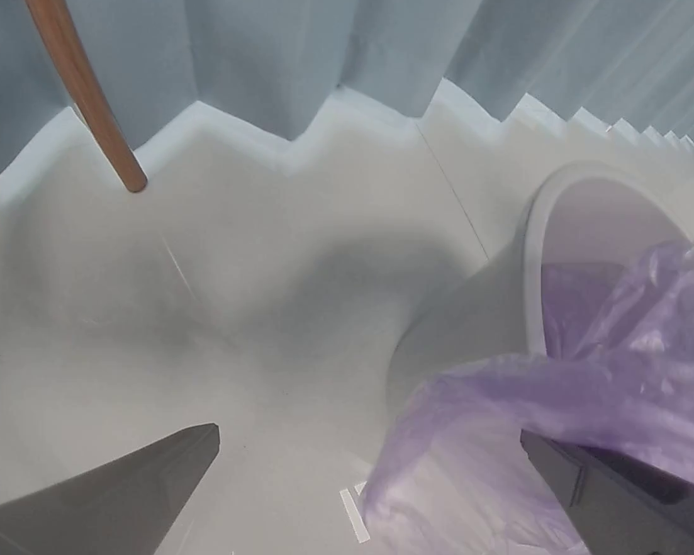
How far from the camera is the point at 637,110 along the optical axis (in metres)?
0.587

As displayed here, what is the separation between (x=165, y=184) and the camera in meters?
0.358

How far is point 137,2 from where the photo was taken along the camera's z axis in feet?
0.680

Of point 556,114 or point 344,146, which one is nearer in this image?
point 344,146

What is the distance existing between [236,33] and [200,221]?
8.09 inches

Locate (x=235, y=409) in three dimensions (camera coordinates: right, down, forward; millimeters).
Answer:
(-104, 123, 285)

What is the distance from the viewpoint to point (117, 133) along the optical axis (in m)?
0.269

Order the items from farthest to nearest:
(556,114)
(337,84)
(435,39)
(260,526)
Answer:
(556,114) > (337,84) > (435,39) > (260,526)

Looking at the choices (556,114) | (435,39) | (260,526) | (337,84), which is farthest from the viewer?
(556,114)

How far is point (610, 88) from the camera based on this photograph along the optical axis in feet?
1.640

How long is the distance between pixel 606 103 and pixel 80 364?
99.8cm

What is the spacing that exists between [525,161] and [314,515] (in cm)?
59.5

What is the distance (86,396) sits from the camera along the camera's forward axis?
0.256m

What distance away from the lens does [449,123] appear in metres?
0.500

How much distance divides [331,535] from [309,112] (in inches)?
17.64

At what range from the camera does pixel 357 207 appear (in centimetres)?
39.8

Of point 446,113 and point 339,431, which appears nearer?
point 339,431

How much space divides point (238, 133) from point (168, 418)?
352 millimetres

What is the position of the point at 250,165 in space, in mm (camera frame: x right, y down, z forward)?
(-123, -140, 391)

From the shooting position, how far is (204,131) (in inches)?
15.65

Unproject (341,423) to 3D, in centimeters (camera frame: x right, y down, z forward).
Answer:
(-0.6, 14.0, 29.9)

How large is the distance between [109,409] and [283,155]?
35.0 centimetres
